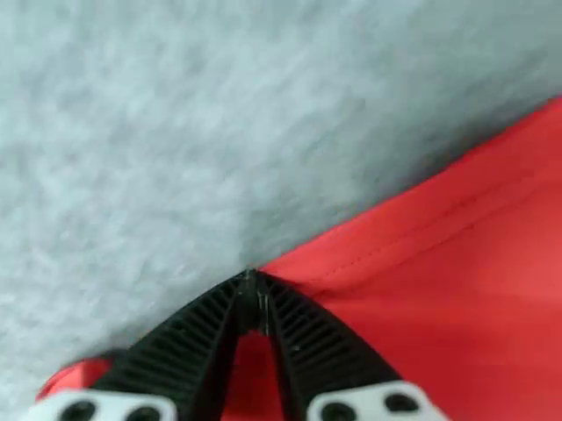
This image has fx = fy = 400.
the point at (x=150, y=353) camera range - 0.088 meters
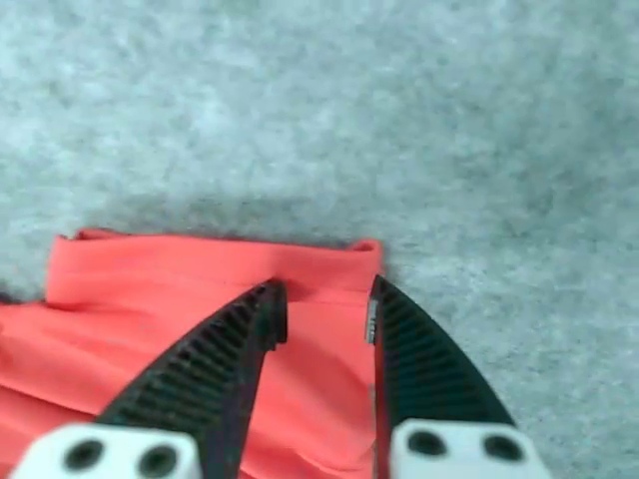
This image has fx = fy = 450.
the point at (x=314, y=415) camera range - 0.154 meters
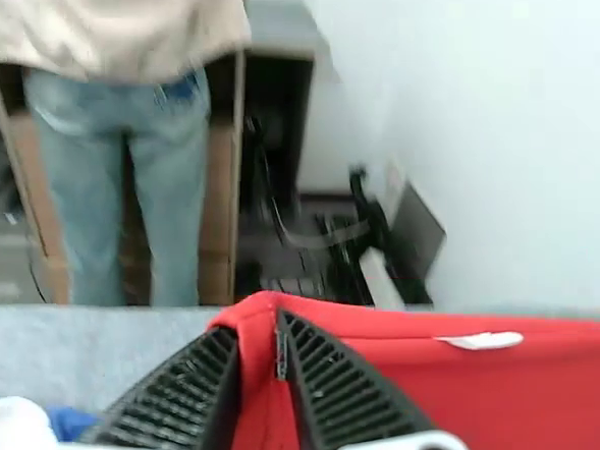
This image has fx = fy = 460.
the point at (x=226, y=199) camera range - 1.355 meters
